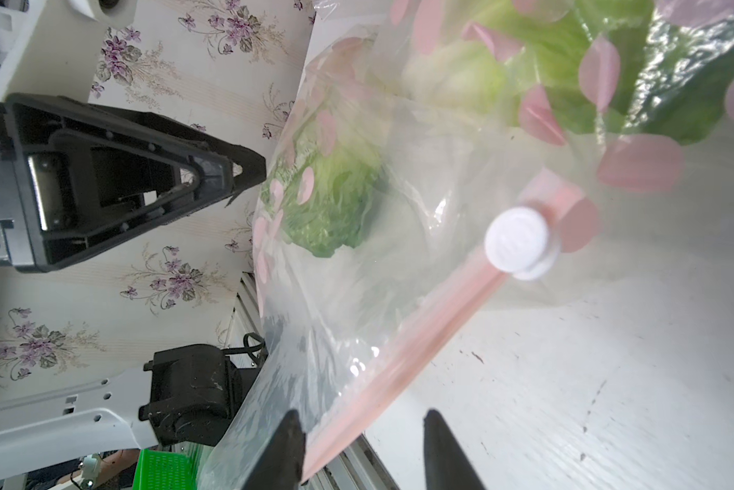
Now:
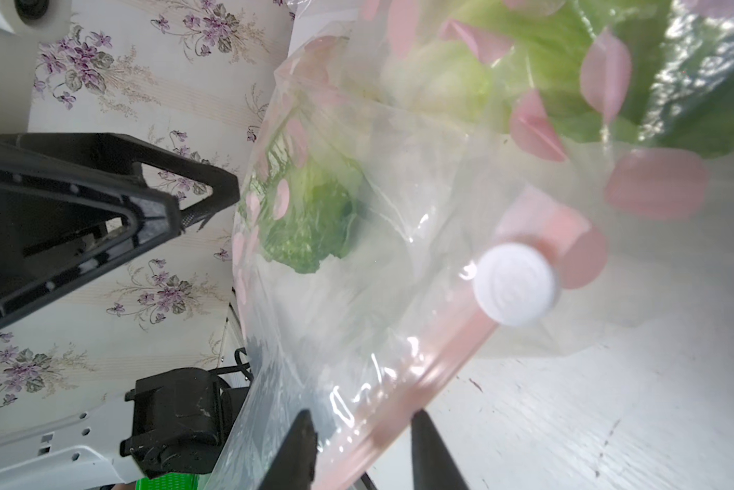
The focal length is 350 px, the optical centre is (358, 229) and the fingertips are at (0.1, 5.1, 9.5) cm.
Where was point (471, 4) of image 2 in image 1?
[489, 11]
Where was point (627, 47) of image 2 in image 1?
[617, 50]
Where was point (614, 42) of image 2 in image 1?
[607, 45]
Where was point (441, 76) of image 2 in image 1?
[458, 73]
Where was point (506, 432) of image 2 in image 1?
[504, 398]
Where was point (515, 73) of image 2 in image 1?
[524, 70]
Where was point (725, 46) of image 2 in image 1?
[694, 50]
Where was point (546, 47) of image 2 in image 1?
[551, 50]
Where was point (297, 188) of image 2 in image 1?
[322, 174]
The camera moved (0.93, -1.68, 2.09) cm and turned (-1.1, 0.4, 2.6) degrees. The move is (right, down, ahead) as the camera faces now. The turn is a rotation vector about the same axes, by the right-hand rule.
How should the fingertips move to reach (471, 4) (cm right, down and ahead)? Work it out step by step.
In image 1: (489, 11)
Lens distortion: small, but non-square pixels can throw off triangulation
Depth ≈ 10.7 cm
Right of the camera ≈ 3.4 cm
Down from the camera ≈ -6.4 cm
Offset = (right, down, depth) − fingertips = (3.4, -6.4, 10.7) − (0.1, 5.1, 9.5) = (3.3, -11.5, 1.2) cm
Is that point where the fingertips would close? no
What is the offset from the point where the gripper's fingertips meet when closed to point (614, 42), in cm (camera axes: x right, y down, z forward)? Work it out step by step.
In image 1: (607, 45)
Lens distortion: small, but non-square pixels can throw off triangulation
Depth ≈ 8.7 cm
Right of the camera ≈ 6.4 cm
Down from the camera ≈ -4.3 cm
Offset = (right, down, depth) − fingertips = (6.4, -4.3, 8.7) − (0.1, 5.1, 9.5) = (6.3, -9.4, -0.8) cm
Is that point where the fingertips would close? no
